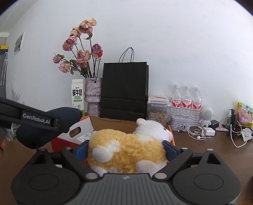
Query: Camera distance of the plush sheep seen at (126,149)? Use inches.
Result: 4.3 inches
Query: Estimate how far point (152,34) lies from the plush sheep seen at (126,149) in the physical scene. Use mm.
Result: 729 millimeters
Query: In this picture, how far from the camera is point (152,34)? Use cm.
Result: 59.0 centimeters
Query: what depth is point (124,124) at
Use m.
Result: 0.450 meters
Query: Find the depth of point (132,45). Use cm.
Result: 64.2 centimeters
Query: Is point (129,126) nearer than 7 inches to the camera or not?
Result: No
